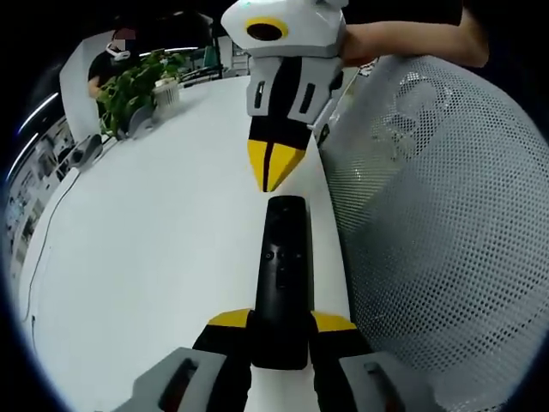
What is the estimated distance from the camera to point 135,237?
0.529 feet

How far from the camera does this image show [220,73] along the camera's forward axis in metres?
1.281

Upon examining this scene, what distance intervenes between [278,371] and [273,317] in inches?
1.74

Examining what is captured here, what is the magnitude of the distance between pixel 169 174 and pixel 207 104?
0.433 meters

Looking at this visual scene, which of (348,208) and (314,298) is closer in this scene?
(314,298)

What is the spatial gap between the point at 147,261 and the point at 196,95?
87.1 centimetres

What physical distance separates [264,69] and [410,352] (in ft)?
0.776

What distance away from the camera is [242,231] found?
0.170 m

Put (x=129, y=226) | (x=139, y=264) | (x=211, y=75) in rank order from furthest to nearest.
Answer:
(x=211, y=75), (x=129, y=226), (x=139, y=264)

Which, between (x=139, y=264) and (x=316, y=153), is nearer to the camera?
(x=139, y=264)

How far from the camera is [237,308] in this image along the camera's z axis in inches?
4.94

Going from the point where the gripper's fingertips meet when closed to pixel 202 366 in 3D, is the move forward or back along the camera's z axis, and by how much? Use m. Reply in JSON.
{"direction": "back", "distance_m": 0.077}

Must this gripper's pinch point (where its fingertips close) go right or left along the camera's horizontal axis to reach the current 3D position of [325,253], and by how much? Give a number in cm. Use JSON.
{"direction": "right", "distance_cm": 3.9}

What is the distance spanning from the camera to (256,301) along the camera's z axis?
0.121 metres

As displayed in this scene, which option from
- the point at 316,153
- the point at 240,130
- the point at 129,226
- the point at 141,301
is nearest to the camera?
the point at 141,301

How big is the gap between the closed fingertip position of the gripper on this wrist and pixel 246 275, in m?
0.035

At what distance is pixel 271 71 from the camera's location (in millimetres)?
110

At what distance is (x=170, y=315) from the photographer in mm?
116

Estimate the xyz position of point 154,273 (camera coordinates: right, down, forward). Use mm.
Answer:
(-126, 49, 138)

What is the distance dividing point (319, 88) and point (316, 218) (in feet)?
0.397

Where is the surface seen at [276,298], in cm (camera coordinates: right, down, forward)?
(-0.6, 5.2, 11.7)

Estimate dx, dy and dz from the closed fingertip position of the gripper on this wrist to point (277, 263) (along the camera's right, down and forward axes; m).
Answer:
(-0.003, -0.020, 0.009)

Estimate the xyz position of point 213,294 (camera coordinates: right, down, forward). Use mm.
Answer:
(-58, 59, 131)

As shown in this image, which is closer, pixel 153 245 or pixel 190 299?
pixel 190 299

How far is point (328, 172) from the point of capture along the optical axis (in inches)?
8.87

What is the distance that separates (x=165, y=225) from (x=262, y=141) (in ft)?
0.458

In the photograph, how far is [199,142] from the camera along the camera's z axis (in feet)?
0.946
